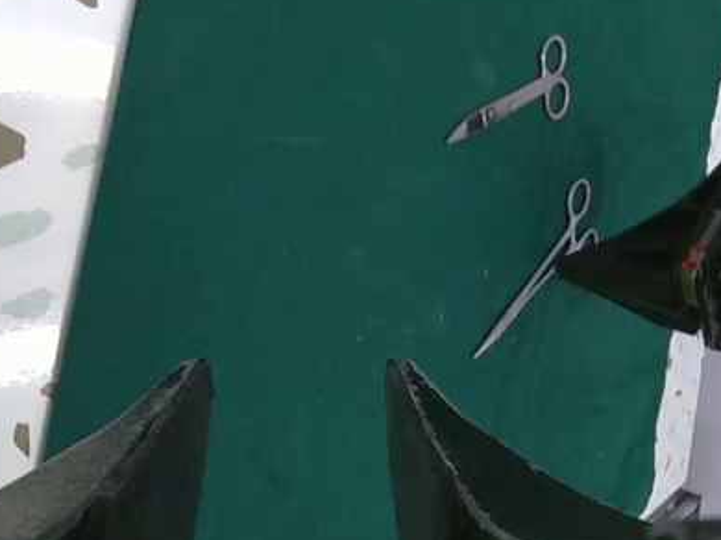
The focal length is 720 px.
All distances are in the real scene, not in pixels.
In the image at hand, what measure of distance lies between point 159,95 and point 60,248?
0.064 metres

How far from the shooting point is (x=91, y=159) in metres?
0.239

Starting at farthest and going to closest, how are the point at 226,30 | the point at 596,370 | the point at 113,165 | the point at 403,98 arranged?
the point at 596,370 > the point at 403,98 > the point at 226,30 > the point at 113,165

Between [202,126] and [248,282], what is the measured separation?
0.067m

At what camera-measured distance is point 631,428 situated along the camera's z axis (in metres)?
0.652

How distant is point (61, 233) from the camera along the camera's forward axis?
236mm

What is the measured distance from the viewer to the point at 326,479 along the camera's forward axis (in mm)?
355

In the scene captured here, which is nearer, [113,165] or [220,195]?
[113,165]

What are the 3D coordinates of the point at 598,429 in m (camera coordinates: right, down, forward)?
(0.194, 0.131, 0.599)

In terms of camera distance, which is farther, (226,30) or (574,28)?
(574,28)

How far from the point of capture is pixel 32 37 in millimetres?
218

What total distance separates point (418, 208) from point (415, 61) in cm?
7.3

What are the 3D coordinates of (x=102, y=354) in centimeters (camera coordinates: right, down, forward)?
(-9.2, 3.0, 25.4)

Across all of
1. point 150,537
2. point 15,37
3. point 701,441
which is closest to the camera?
point 150,537

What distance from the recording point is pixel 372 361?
1.204ft

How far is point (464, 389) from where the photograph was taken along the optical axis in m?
0.436

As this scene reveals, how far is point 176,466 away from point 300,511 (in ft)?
0.823

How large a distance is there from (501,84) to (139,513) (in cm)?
36.7

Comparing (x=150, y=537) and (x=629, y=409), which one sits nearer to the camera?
(x=150, y=537)

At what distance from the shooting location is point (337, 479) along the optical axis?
0.363 meters

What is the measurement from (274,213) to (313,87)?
0.186 ft

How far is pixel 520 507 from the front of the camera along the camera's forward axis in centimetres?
7.5

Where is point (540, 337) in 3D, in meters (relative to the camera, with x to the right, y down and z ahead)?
(0.123, 0.046, 0.497)
